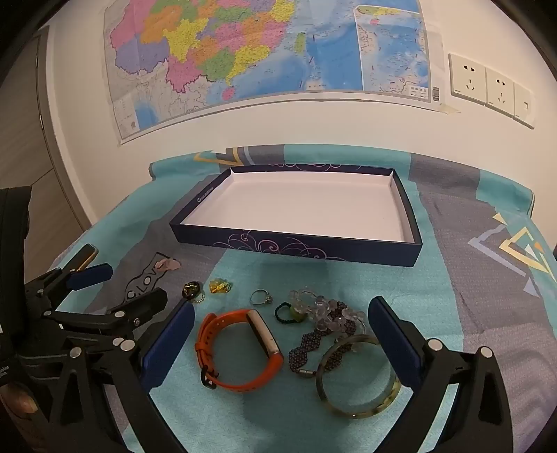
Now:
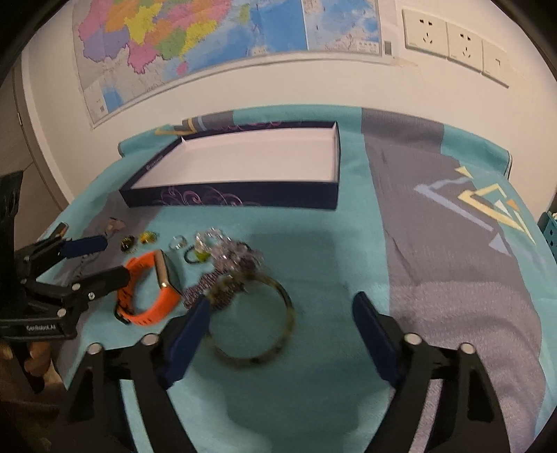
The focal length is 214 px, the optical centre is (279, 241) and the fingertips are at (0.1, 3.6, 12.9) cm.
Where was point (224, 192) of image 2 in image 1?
[309, 246]
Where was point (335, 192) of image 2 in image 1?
[417, 253]
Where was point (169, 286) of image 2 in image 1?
[278, 352]
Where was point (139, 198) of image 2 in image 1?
[196, 236]
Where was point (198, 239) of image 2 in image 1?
[296, 298]
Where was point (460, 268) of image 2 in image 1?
[506, 314]
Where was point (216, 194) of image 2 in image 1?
[300, 247]
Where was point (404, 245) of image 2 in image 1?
[468, 298]
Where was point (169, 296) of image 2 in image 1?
[278, 363]
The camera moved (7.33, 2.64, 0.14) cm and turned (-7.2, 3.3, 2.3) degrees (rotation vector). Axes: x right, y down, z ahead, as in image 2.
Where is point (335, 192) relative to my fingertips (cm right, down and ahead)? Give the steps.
Match in image 1: (417, 253)
Lens distortion: too large to triangulate
Depth by eye ≈ 18.0 cm
Right of the camera ≈ 4.9 cm
Down from the camera ≈ -4.3 cm
From the fingertips = (right, down, depth) - fingertips = (4.9, -4.3, 18.0) - (0.1, 3.6, 12.9) = (4.8, -7.9, 5.1) cm
Is that point where the fingertips would close? no
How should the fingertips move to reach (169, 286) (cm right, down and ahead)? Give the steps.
Match in image 1: (278, 352)
Lens distortion: too large to triangulate
Depth by eye ≈ 13.6 cm
Right of the camera ≈ -7.9 cm
Down from the camera ≈ 3.2 cm
From the fingertips = (right, down, depth) - fingertips = (-7.9, 3.2, 13.6) - (0.1, 3.6, 12.9) = (-8.0, -0.4, 0.7) cm
Is that point where the fingertips would close? no
